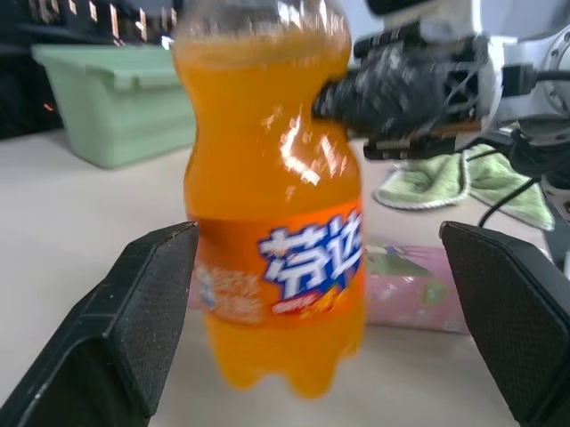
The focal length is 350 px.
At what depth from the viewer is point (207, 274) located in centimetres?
12.0

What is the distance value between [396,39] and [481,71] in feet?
0.108

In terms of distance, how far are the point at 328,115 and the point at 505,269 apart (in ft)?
0.221

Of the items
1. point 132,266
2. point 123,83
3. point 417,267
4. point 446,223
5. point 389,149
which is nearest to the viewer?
point 132,266

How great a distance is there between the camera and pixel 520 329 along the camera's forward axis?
6.6 centimetres

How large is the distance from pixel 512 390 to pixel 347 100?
8.6 centimetres

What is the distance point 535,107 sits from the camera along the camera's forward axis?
0.194m

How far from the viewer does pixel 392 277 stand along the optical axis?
0.876 feet

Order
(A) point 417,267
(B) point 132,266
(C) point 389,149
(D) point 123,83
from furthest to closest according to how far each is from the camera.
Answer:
(D) point 123,83
(A) point 417,267
(C) point 389,149
(B) point 132,266

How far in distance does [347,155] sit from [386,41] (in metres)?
0.055

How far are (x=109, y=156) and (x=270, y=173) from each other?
440 mm

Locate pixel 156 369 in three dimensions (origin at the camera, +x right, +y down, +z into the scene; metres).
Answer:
(-0.026, 0.030, 0.068)

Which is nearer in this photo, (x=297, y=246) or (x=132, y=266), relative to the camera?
(x=132, y=266)

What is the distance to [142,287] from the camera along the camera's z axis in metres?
0.065

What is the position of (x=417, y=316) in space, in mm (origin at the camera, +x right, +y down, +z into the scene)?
(100, 78, 270)

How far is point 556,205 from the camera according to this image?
0.258 metres

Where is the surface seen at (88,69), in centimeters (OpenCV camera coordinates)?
(-22.7, -16.6, 39.6)

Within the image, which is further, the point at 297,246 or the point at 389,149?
the point at 389,149

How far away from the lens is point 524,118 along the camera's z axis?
197 millimetres

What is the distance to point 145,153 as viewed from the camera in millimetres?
506

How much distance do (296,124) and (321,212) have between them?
2.8 centimetres

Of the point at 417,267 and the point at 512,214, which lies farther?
the point at 512,214

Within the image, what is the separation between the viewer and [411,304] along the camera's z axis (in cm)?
26.1
